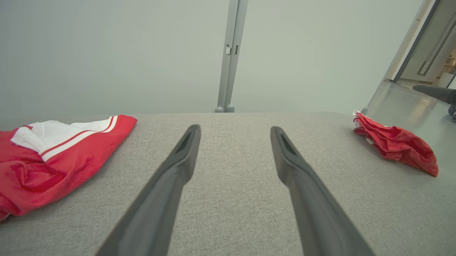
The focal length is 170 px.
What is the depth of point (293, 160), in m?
0.08
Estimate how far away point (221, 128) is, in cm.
37.3
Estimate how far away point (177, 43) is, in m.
0.59
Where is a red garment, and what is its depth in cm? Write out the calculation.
Location: (401, 147)
Edge pixels: (389, 159), (401, 128)
Size in the image = √((401 - 389)² + (159 - 128)²) = 33 px
Actual size ≈ 6.7 cm
Depth = focal length · actual size / size in the image = 170 · 6.7 / 33 = 34.5 cm
